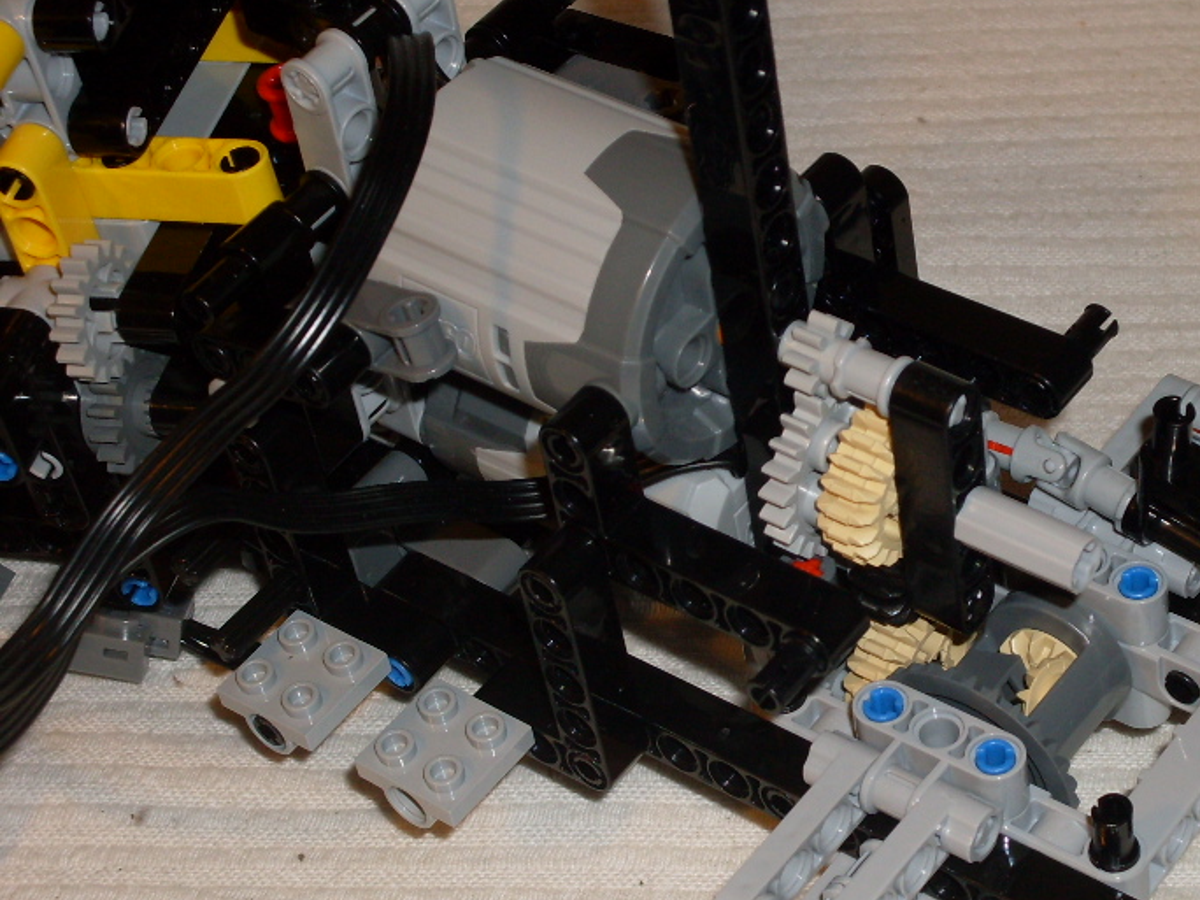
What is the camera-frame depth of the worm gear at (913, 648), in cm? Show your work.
Opposite edges: (842, 680), (967, 642)
Actual size across the view ≈ 1.6 cm
Size in the image = sqrt((967 - 842)^2 + (680 - 642)^2) = 131 px
Focal length ≈ 3680 px
Distance = focal length * actual size / size in the image = 3680 * 1.6 / 131 = 44.9 cm
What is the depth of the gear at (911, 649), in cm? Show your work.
Opposite edges: (843, 680), (967, 643)
Actual size across the view ≈ 1.6 cm
Size in the image = sqrt((967 - 843)^2 + (680 - 643)^2) = 129 px
Distance = focal length * actual size / size in the image = 3680 * 1.6 / 129 = 45.6 cm
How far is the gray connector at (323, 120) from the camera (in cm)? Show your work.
Opposite edges: (316, 40), (353, 185)
Actual size across the view ≈ 1.8 cm
Size in the image = sqrt((353 - 316)^2 + (185 - 40)^2) = 150 px
Distance = focal length * actual size / size in the image = 3680 * 1.8 / 150 = 44.2 cm
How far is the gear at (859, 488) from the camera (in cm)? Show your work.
Opposite edges: (857, 409), (873, 567)
Actual size across the view ≈ 1.9 cm
Size in the image = sqrt((873 - 857)^2 + (567 - 409)^2) = 159 px
Distance = focal length * actual size / size in the image = 3680 * 1.9 / 159 = 44.0 cm
